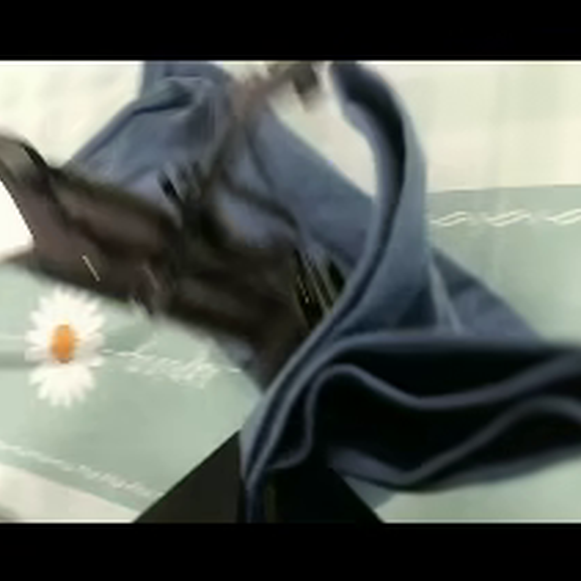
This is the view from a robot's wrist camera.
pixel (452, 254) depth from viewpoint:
40.8 cm
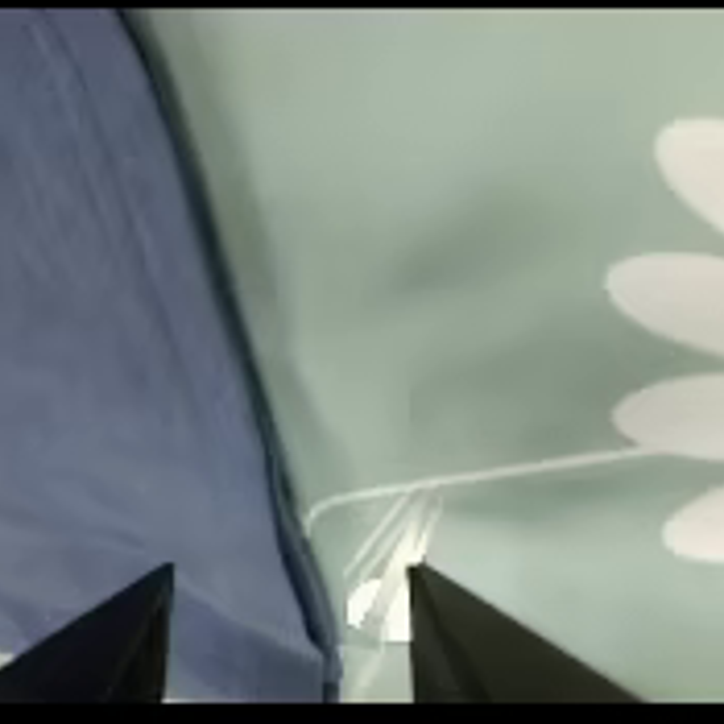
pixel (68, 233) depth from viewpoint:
20.1 cm
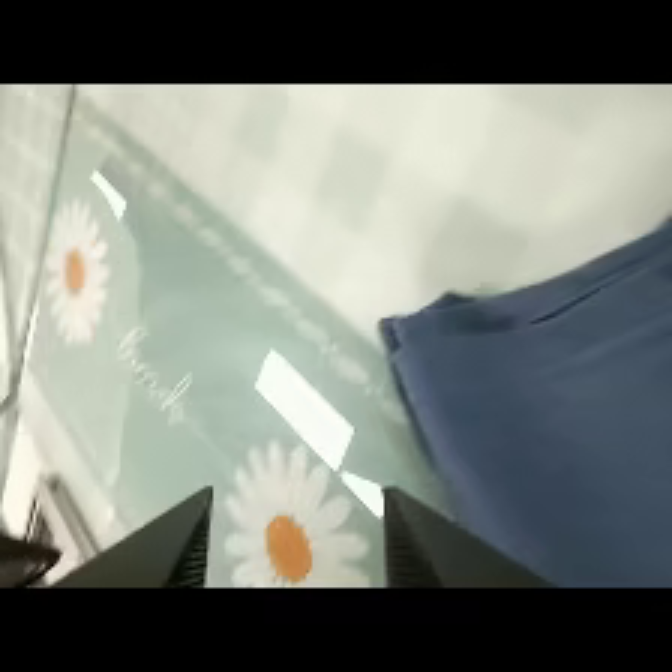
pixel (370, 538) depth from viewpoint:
32.6 cm
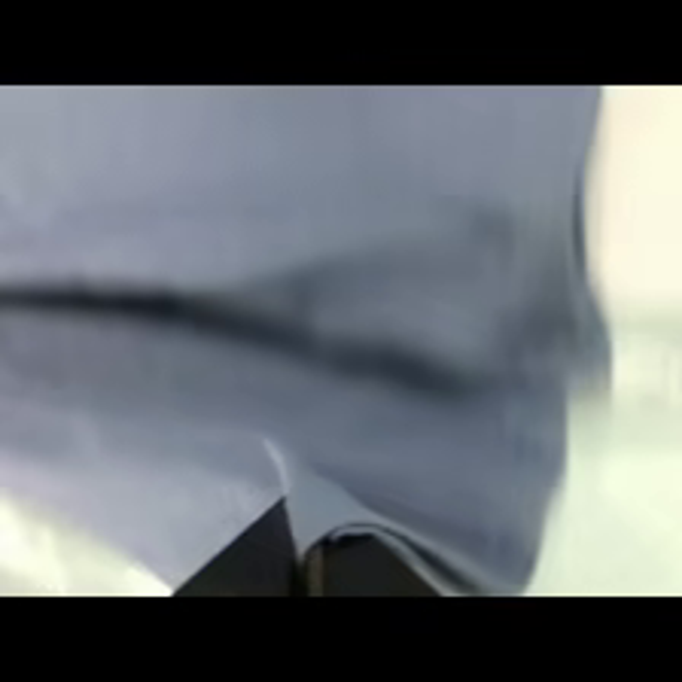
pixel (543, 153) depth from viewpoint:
20.0 cm
